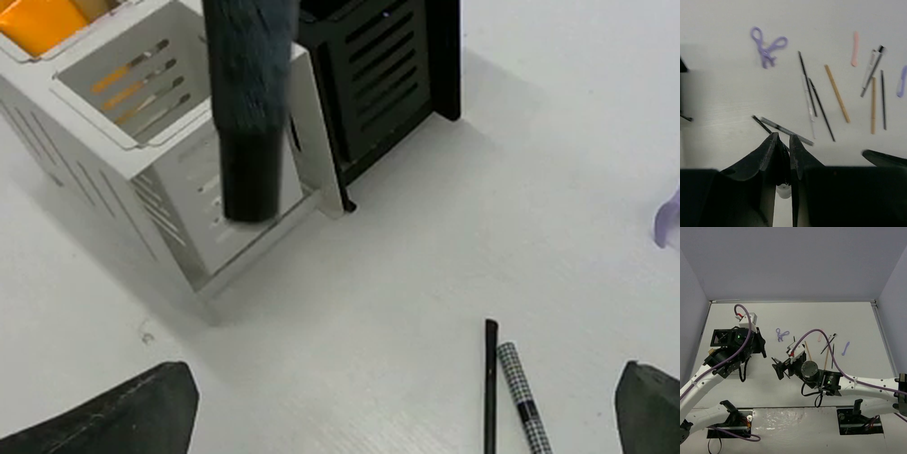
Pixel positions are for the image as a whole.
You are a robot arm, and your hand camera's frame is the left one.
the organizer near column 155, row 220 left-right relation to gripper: Left
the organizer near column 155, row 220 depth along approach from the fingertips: 17 centimetres
